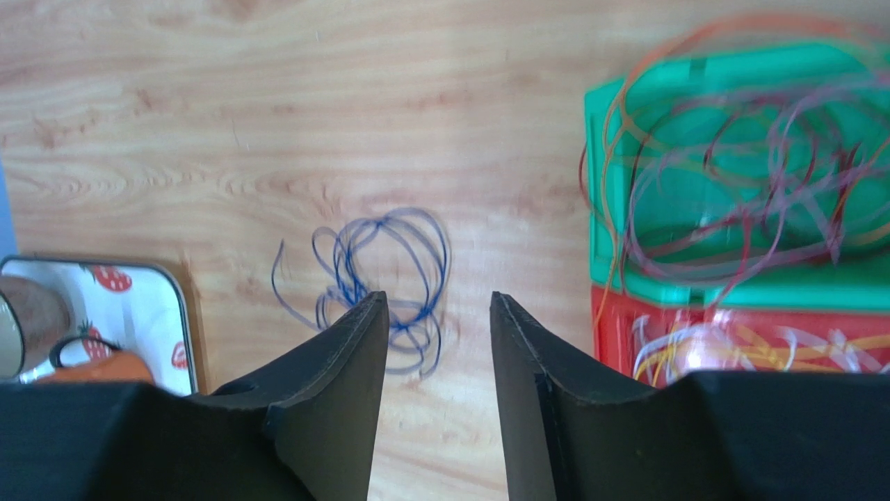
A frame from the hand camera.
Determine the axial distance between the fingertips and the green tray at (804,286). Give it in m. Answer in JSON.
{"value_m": 0.039}
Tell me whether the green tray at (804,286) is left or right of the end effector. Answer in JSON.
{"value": "right"}
